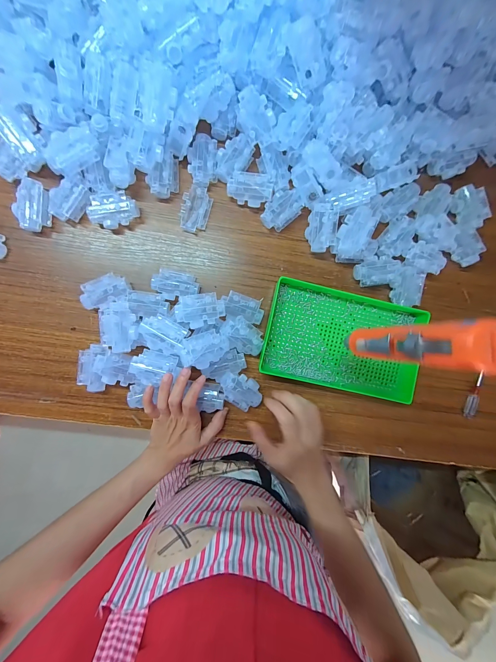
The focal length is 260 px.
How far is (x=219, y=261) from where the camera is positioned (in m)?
0.413

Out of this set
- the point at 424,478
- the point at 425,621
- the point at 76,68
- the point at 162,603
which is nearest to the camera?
the point at 162,603

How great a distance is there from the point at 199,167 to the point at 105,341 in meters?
0.289

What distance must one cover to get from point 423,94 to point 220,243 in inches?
14.26

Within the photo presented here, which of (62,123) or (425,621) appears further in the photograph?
(425,621)

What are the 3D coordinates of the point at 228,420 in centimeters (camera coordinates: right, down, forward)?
(-3.1, 14.5, 41.7)

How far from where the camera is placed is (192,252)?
0.411 meters

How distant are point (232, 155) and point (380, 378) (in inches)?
16.61

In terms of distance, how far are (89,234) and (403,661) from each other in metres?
0.673

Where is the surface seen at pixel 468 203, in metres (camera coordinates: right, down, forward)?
(0.357, -0.207, 0.416)

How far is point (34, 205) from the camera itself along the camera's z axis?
371mm

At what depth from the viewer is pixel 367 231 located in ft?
1.221

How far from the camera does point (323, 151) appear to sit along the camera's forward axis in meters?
0.360

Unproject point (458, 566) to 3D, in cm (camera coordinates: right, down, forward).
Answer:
(40.3, 45.0, 49.1)

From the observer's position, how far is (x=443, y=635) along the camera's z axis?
44.6 cm

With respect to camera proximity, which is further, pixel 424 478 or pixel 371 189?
pixel 424 478

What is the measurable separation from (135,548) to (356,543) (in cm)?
28.1

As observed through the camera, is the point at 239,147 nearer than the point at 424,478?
Yes

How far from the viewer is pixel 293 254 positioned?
42.0cm

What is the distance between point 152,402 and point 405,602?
53.3 cm

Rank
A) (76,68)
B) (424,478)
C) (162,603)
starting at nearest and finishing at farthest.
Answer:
(162,603) < (76,68) < (424,478)

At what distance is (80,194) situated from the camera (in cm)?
37.6

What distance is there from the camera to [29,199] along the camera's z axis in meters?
0.367
